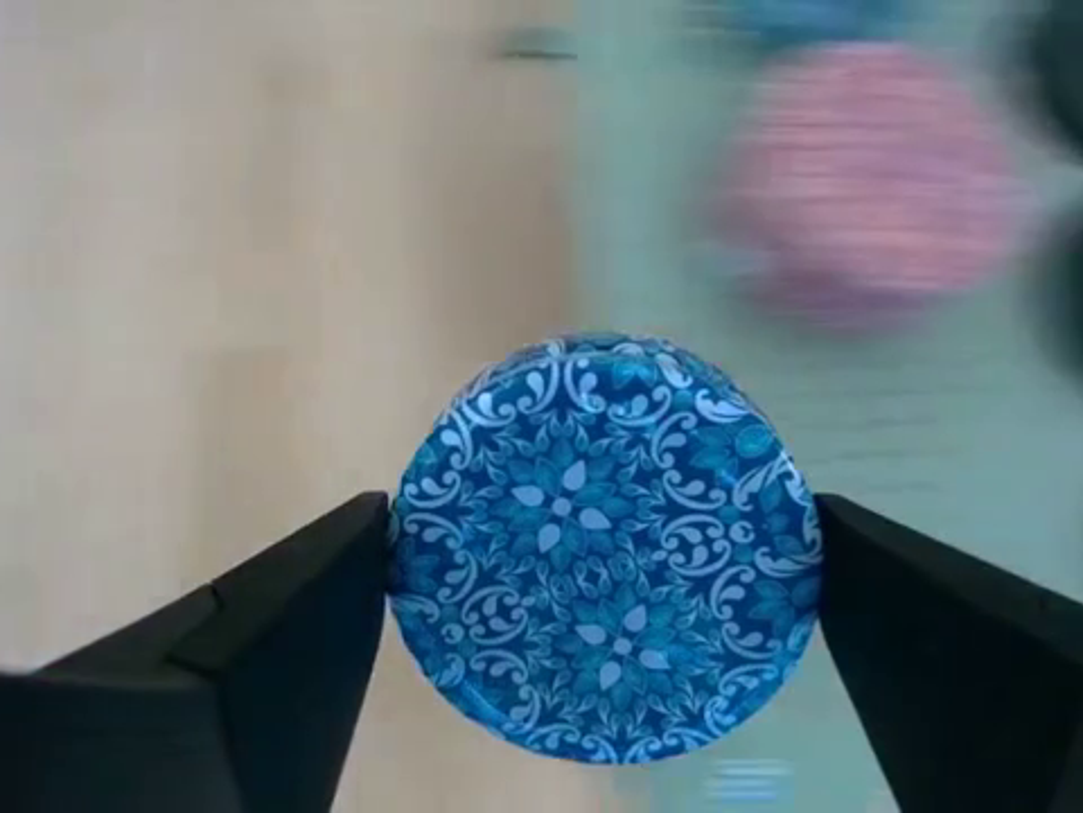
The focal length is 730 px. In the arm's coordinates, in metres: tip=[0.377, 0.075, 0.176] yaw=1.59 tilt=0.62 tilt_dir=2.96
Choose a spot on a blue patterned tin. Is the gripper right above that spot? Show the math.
Blue patterned tin: at (605, 563)
Spot straight below the gripper: (608, 525)
Error right in the picture ~ -0.003 m
Error up in the picture ~ -0.006 m
Picture right, in the arm's axes = (cos(yaw), sin(yaw)) = (cos(1.59), sin(1.59)) = (-0.019, 1.000)
Picture up, in the arm's axes = (-sin(yaw), cos(yaw)) = (-1.000, -0.019)
Move = error right * picture right + error up * picture up = -0.003 * (-0.019, 1.000) + (-0.006) * (-1.000, -0.019) = (0.006, -0.003) m
Goal = tip + move = (0.377, 0.075) + (0.006, -0.003) = (0.383, 0.072) m
Length of the move = sqrt(0.006**2 + (-0.003)**2) = 0.007 m
Lined up (within 0.02 m)? 0.007 < 0.02, so yes
